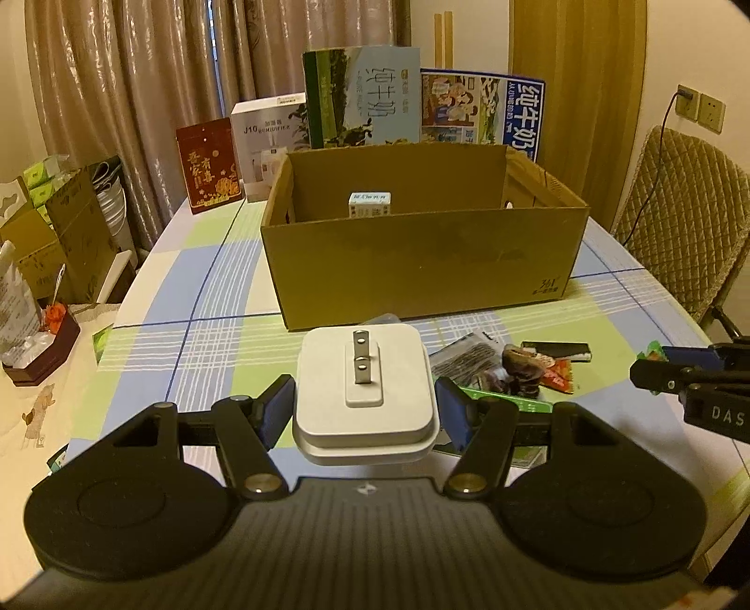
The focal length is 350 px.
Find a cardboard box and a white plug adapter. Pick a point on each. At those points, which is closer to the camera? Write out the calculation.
Cardboard box: at (451, 248), depth ≈ 32.4 cm
White plug adapter: at (365, 405), depth ≈ 12.8 cm
Compare the depths: 12.8 < 32.4
Closer to the camera: white plug adapter
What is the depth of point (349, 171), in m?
0.48
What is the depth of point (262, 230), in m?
0.29
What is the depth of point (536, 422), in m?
0.09
